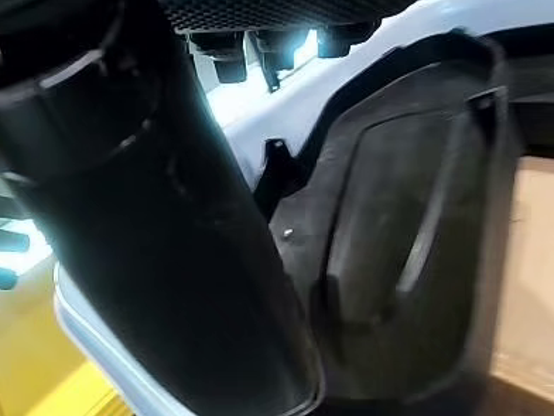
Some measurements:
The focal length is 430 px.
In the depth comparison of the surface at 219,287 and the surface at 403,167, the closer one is the surface at 219,287.
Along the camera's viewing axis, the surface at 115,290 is 6.6 cm out.
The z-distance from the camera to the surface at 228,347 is 7.8 cm.
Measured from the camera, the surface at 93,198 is 5.6 cm away.
